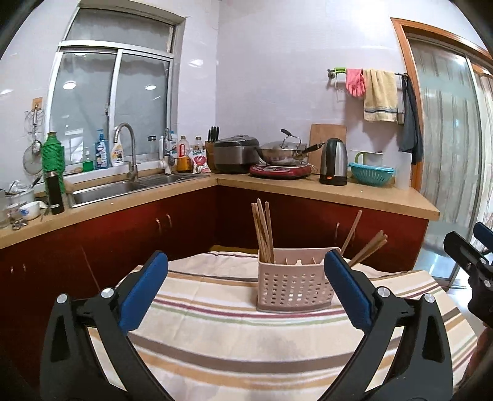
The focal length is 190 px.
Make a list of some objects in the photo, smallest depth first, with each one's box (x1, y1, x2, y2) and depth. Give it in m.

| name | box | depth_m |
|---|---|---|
| wooden chopstick | [348, 235, 388, 267] | 0.283 |
| wooden chopstick | [349, 230, 384, 263] | 0.286 |
| yellow towel | [363, 69, 397, 122] | 0.821 |
| electric kettle | [319, 138, 348, 186] | 0.852 |
| turquoise plastic basket | [349, 163, 395, 187] | 0.855 |
| pink rubber glove | [346, 69, 366, 97] | 0.883 |
| blue soap bottle | [95, 129, 109, 169] | 0.942 |
| metal wok | [257, 129, 324, 166] | 1.040 |
| red induction cooker | [250, 163, 312, 180] | 1.072 |
| rice cooker | [214, 135, 259, 174] | 1.171 |
| wooden cutting board | [308, 124, 347, 173] | 1.205 |

